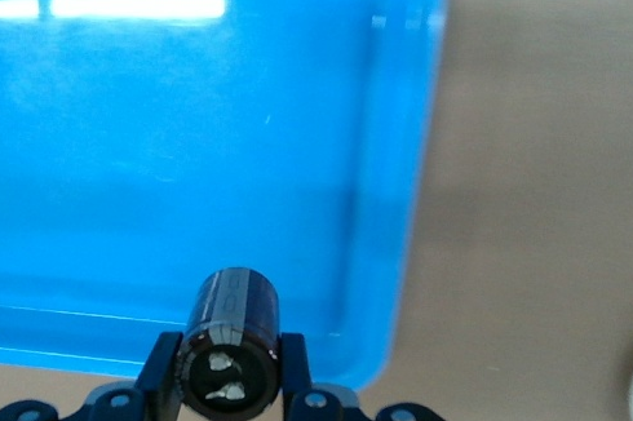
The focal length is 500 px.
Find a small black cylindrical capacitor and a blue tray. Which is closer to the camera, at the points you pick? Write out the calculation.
Small black cylindrical capacitor: pixel (226, 355), depth ≈ 13.2 cm
Blue tray: pixel (103, 110), depth ≈ 29.1 cm
Compare the depths: 13.2 < 29.1
Closer to the camera: small black cylindrical capacitor
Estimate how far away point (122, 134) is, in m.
0.295
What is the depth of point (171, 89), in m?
0.285
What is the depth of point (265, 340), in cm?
13.5
